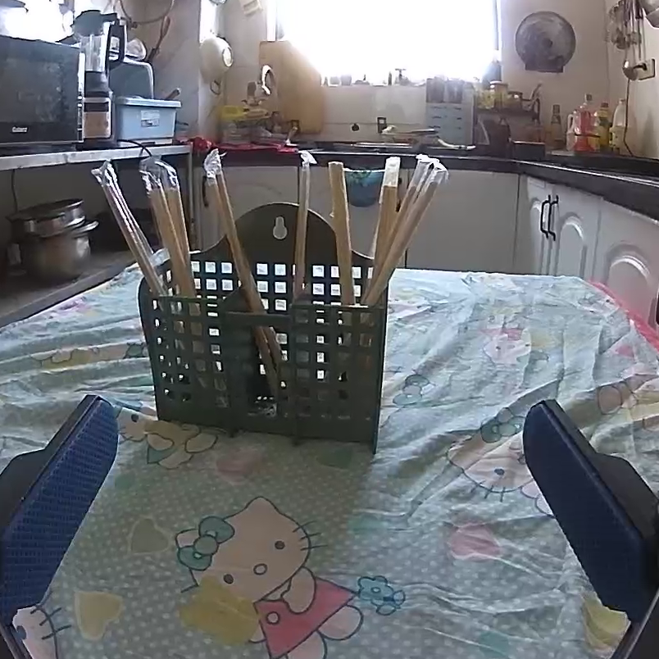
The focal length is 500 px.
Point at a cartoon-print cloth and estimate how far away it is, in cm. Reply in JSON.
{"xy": [258, 612], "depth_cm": 19.7}
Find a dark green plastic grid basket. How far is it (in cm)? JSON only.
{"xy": [208, 371], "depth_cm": 35.4}
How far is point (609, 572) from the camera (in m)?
0.064
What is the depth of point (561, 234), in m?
1.244
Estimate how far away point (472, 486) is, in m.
0.291
